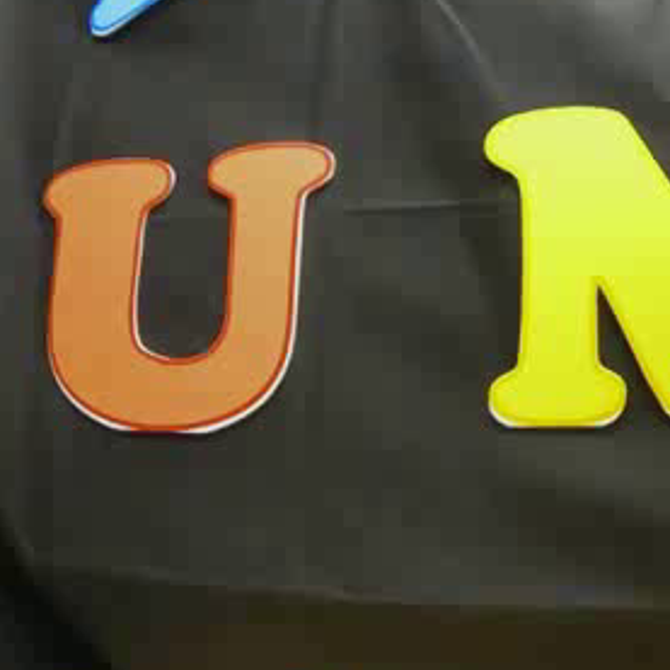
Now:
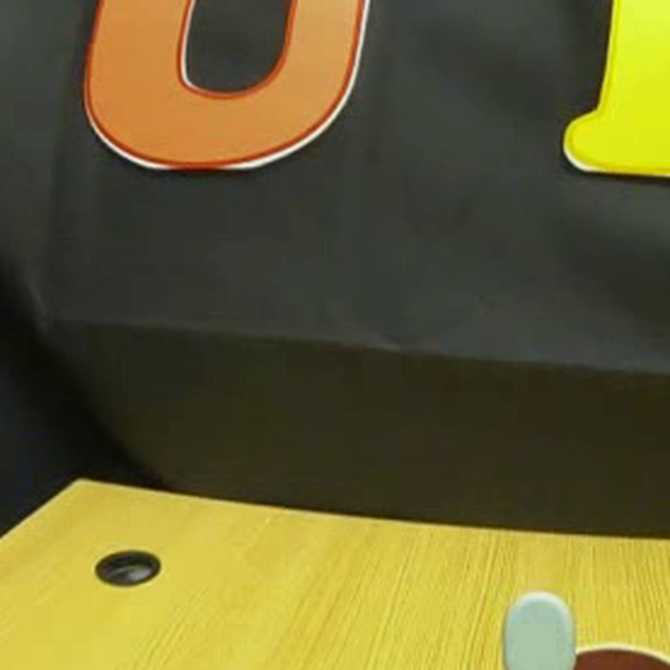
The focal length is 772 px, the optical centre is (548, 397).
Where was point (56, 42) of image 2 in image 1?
[18, 291]
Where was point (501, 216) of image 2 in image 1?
[438, 472]
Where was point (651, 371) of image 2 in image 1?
[590, 601]
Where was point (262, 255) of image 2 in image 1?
[223, 509]
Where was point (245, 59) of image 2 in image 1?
[191, 323]
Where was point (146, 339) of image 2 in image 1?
[125, 582]
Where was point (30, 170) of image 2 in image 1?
[4, 416]
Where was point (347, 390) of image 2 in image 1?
[312, 631]
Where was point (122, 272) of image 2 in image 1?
[98, 520]
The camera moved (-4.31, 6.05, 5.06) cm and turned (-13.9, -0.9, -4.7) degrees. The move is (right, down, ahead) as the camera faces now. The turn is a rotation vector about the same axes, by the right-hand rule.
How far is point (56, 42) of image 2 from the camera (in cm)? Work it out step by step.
Same point in image 1: (18, 291)
Lens distortion: too large to triangulate
Estimated depth ≈ 50.5 cm
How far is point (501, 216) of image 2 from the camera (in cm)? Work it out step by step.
Same point in image 1: (438, 472)
Lens distortion: too large to triangulate
Estimated depth ≈ 54.6 cm
